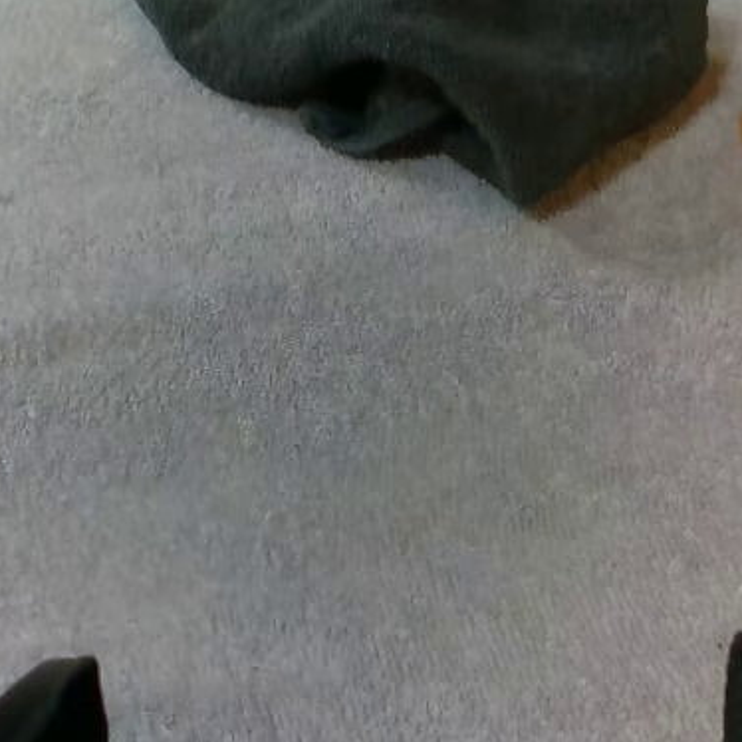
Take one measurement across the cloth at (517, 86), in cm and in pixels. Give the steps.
Real size ≈ 18.0 cm
Endpoints: (211, 86), (691, 86)
Apparent size = 691 - 211 = 480 px
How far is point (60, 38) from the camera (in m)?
0.515
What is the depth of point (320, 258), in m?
0.403
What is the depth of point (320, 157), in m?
0.435
